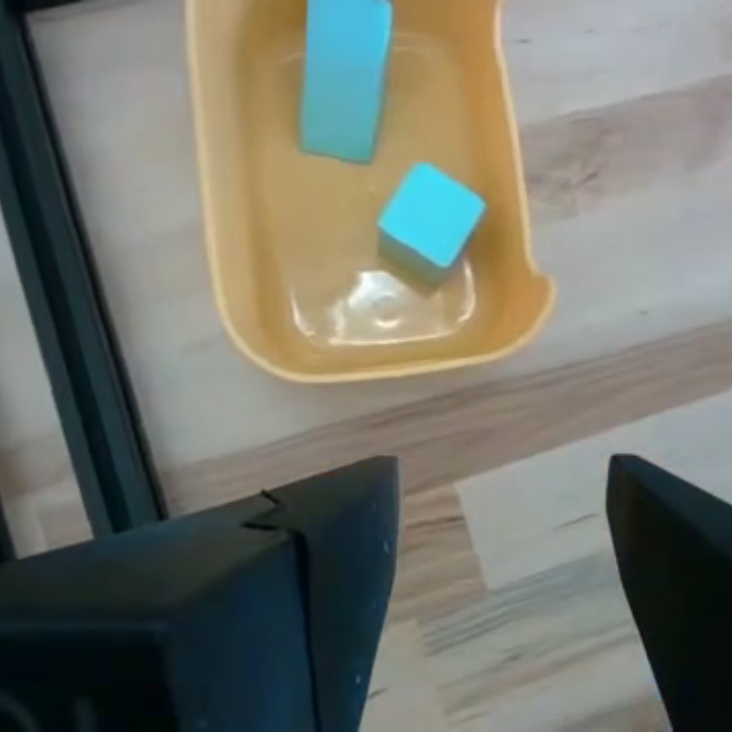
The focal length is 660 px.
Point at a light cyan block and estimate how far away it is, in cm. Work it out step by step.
Location: (348, 92)
Endpoints: (303, 76), (384, 82)
Span in the image = √((384 − 303)² + (82 − 76)²) = 81 px
Physical span ≈ 3.0 cm
Distance from the camera = focal length × physical span ÷ span in the image = 660 × 3.0 ÷ 81 = 24.4 cm
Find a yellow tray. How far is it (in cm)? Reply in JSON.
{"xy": [330, 322], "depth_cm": 25.4}
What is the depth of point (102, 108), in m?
0.254
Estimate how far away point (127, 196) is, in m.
0.251
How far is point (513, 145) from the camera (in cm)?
23.4
